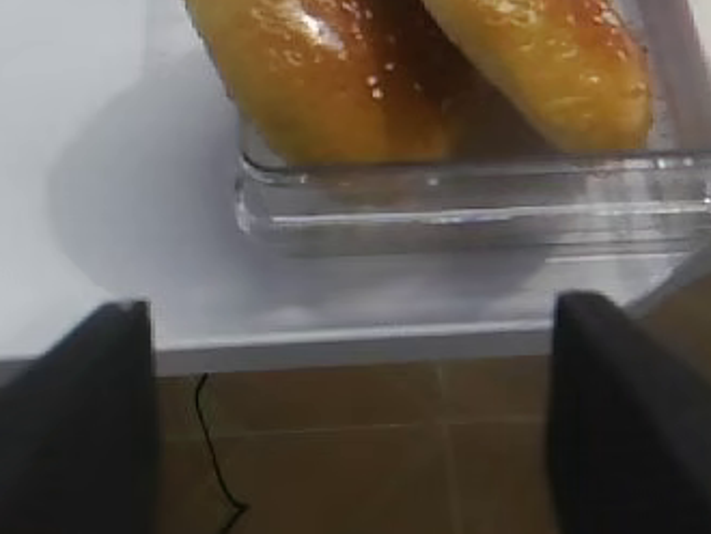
between pixel column 246, row 132 and pixel column 375, row 476 which is further from camera
Answer: pixel column 375, row 476
what is distance of pixel column 373, row 283 to the camera
Answer: approximately 30.2cm
ok so pixel column 664, row 229 and pixel column 76, row 418, which one is further away from the camera in this shot
Answer: pixel column 664, row 229
For this image, determine the depth of pixel column 74, row 414.
Answer: approximately 9.3cm
